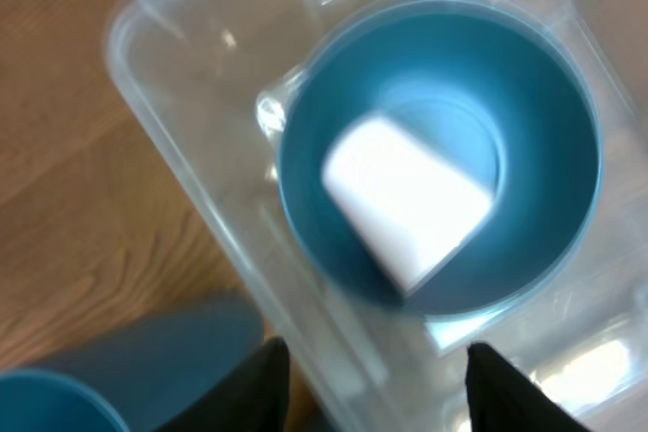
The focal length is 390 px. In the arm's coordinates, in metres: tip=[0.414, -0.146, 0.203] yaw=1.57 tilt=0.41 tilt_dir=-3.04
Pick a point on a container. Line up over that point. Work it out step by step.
Container: at (631, 337)
Spot straight below the gripper: (391, 256)
Offset right in the picture ≈ 0.188 m
Offset up in the picture ≈ -0.069 m
Picture right, in the arm's axes = (cos(yaw), sin(yaw)) = (cos(1.57), sin(1.57)) = (0.001, 1.000)
Picture up, in the arm's axes = (-sin(yaw), cos(yaw)) = (-1.000, 0.001)
Move = offset right * picture right + offset up * picture up = 0.188 * (0.001, 1.000) + (-0.069) * (-1.000, 0.001) = (0.069, 0.188) m
New position = tip + move = (0.414, -0.146) + (0.069, 0.188) = (0.483, 0.042) m
Length of the move = sqrt(0.069^2 + 0.188^2) = 0.200 m
Lined up already (within 0.02 m)? 0.200 >= 0.02, so no
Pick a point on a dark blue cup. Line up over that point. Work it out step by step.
Dark blue cup: at (442, 64)
Spot straight below the gripper: (391, 256)
Offset right in the picture ≈ 0.030 m
Offset up in the picture ≈ 0.120 m
Picture right, in the arm's axes = (cos(yaw), sin(yaw)) = (cos(1.57), sin(1.57)) = (0.001, 1.000)
Picture up, in the arm's axes = (-sin(yaw), cos(yaw)) = (-1.000, 0.001)
Move = offset right * picture right + offset up * picture up = 0.030 * (0.001, 1.000) + 0.120 * (-1.000, 0.001) = (-0.120, 0.030) m
New position = tip + move = (0.414, -0.146) + (-0.120, 0.030) = (0.294, -0.116) m
Length of the move = sqrt((-0.120)^2 + 0.030^2) = 0.124 m
Lined up already (within 0.02 m)? 0.124 >= 0.02, so no
